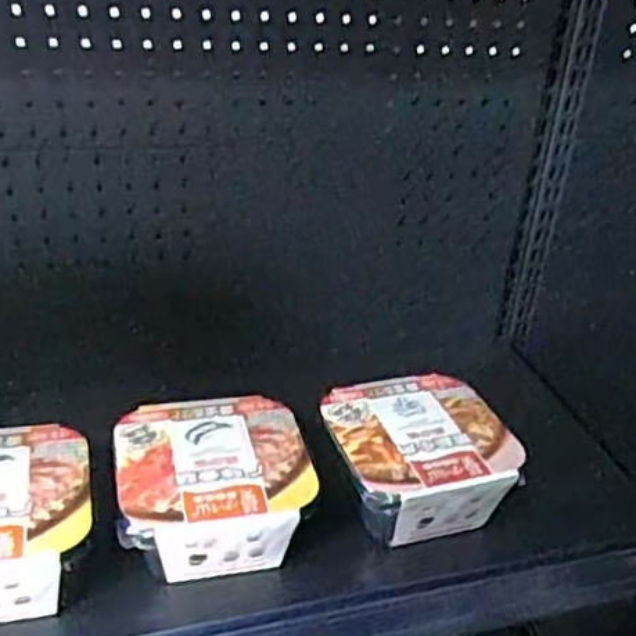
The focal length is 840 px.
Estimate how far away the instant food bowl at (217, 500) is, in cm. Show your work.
Opposite edges: (116, 489), (319, 489)
Real size: about 16.8 cm
Size in pixels = 319 - 116 = 203 px
Depth = focal length * real size / size in pixels = 840 * 16.8 / 203 = 69.5 cm
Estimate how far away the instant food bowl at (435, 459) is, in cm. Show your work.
Opposite edges: (400, 377), (463, 532)
Real size: about 14.8 cm
Size in pixels = sqrt((463 - 400)^2 + (532 - 377)^2) = 167 px
Depth = focal length * real size / size in pixels = 840 * 14.8 / 167 = 74.4 cm
